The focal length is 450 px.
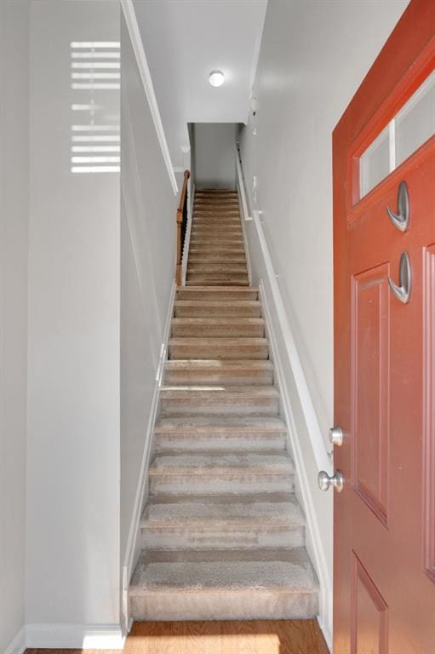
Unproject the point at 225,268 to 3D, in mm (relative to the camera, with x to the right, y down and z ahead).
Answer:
(97, -740, 5660)

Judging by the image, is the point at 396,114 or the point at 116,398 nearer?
the point at 396,114

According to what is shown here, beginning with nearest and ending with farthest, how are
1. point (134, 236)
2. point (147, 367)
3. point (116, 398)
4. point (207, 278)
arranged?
point (116, 398), point (134, 236), point (147, 367), point (207, 278)

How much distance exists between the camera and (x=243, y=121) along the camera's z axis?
548 centimetres

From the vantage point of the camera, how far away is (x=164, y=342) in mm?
3412

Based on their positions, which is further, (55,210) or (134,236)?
(134,236)

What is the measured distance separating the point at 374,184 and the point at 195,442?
1.95 metres

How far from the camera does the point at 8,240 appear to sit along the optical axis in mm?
1646

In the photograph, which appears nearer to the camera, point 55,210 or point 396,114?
point 396,114

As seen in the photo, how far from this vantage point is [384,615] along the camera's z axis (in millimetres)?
931

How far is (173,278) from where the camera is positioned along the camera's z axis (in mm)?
4227

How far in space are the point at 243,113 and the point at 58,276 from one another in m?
4.28

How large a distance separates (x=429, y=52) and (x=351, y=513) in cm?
104

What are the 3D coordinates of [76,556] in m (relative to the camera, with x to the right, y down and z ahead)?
(-0.56, 0.91, 1.76)

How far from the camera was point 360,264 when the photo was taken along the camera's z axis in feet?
3.60

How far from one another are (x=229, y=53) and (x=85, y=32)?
105 inches

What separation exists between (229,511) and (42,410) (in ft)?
3.51

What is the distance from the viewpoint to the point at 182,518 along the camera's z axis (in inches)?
86.2

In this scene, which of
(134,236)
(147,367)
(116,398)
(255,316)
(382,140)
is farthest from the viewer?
(255,316)

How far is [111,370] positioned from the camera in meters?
1.80

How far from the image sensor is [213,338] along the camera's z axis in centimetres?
372

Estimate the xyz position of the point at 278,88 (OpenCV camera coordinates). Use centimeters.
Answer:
(41, -160, 299)

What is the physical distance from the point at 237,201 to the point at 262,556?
244 inches
